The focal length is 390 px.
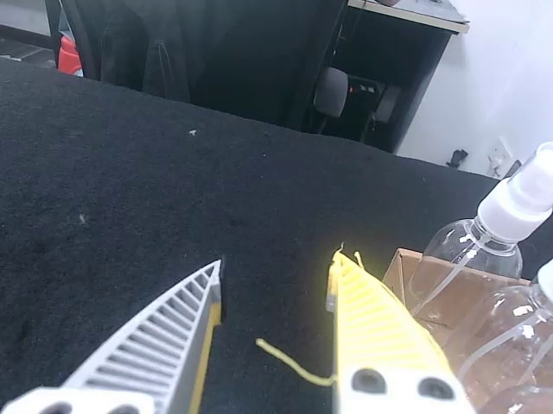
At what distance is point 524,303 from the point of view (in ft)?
0.53

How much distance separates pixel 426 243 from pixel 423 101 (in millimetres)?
1518

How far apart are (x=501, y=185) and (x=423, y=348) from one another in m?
0.10

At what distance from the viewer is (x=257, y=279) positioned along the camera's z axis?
1.098ft

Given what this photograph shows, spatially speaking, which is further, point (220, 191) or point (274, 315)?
point (220, 191)

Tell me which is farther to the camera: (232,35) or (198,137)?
(232,35)

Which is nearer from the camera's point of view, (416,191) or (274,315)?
(274,315)

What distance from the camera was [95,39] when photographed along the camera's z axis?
676 mm

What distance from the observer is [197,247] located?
351mm

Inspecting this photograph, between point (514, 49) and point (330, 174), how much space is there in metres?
1.47

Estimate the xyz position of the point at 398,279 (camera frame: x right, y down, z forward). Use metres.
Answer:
(0.075, 0.044, 0.222)

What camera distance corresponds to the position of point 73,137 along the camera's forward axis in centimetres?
44.6

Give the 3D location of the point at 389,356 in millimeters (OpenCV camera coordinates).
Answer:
(26, 33, 85)

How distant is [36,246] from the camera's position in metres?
0.32

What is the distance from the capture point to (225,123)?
53.2 centimetres

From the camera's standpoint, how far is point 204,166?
17.62 inches

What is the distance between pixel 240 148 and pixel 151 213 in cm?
15.9
